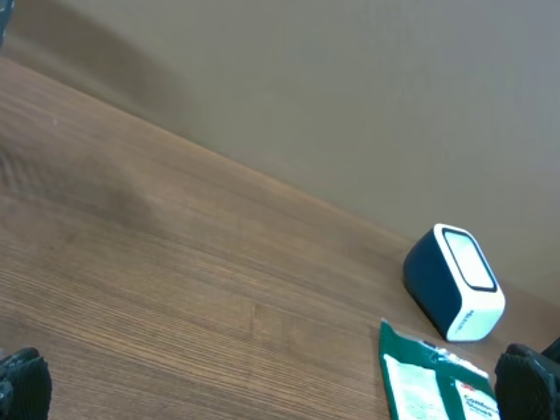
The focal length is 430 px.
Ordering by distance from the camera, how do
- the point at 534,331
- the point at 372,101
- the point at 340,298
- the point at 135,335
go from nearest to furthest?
the point at 135,335, the point at 340,298, the point at 372,101, the point at 534,331

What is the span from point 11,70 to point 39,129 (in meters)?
0.138

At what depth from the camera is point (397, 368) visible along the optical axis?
0.387 metres

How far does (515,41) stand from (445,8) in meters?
0.105

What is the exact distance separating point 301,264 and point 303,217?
0.112 metres

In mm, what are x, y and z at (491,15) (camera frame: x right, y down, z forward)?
(262, -241, 536)

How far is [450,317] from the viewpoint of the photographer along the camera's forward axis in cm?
47.7

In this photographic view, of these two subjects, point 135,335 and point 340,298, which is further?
point 340,298

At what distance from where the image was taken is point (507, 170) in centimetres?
64.5

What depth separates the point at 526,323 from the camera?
0.640 meters

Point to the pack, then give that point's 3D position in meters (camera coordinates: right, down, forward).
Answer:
(433, 398), at (0.133, 0.163, 0.370)

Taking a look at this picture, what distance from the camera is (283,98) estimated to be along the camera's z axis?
58.2 cm

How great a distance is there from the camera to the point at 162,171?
497mm

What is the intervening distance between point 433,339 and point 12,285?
41.2cm

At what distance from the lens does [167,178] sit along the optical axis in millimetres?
492

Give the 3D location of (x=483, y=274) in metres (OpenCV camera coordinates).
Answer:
(0.242, 0.077, 0.509)

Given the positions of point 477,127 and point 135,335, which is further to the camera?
point 477,127

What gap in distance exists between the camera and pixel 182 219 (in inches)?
17.21
